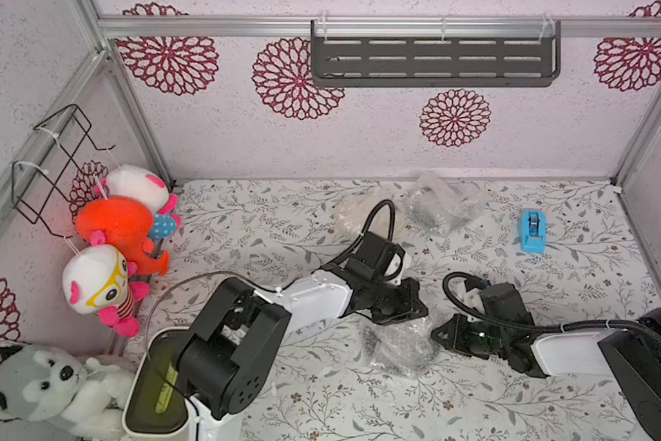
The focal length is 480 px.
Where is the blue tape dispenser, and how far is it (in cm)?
(533, 224), 109.8 cm
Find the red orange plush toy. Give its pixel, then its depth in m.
(120, 222), 0.904 m
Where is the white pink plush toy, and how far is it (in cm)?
(142, 184), 96.3 cm
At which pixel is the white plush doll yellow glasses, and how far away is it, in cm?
(96, 280), 81.6 cm
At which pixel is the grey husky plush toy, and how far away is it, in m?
(89, 398), 0.779 m
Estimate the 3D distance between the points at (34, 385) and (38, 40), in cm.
55.4
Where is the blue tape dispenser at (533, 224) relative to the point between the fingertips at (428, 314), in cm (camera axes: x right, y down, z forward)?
26.1, -17.6, 16.5
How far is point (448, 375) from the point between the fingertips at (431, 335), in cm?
8.2
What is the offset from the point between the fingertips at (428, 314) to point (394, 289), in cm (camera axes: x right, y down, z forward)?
-6.9, -6.0, -8.3
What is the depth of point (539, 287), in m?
1.042
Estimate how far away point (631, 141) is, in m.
1.192
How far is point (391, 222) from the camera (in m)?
0.901
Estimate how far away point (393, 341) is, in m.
0.903
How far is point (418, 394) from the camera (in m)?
0.890
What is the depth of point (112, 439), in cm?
82.7
